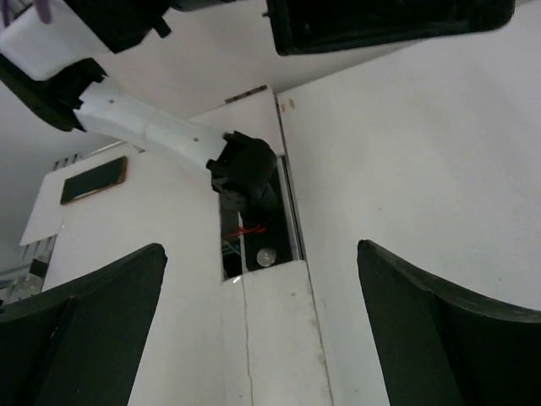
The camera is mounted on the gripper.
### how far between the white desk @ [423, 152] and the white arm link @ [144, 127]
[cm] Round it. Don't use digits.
thirty-nine centimetres

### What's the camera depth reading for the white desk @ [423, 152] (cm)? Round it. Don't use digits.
fifty centimetres

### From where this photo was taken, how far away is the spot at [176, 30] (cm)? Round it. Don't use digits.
fifty-eight centimetres

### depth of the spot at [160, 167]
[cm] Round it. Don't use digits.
sixty-nine centimetres

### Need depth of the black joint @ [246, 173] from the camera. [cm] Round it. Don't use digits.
forty-two centimetres

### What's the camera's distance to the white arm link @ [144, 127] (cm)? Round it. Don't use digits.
forty-two centimetres

